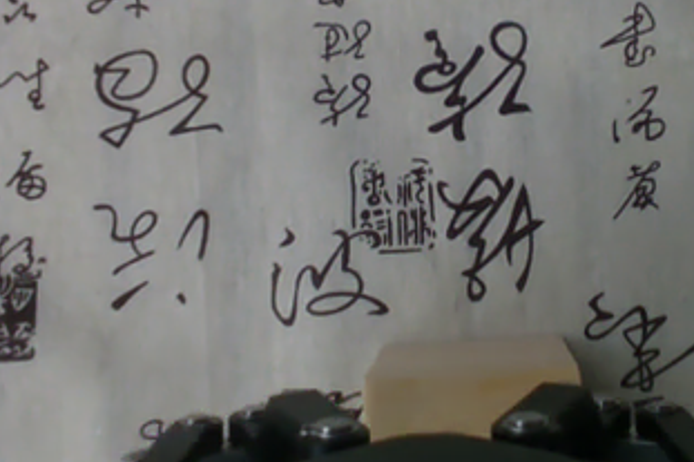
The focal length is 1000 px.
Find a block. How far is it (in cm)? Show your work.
Location: (445, 385)
Edges: (365, 394), (579, 381)
Size in pixels = √((579 − 365)² + (394 − 381)²) = 214 px
Real size ≈ 5.9 cm
Depth = focal length × real size ÷ size in pixels = 1000 × 5.9 ÷ 214 = 27.6 cm
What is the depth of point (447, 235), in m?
0.339
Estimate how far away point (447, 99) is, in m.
0.342
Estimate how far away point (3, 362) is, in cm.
33.8
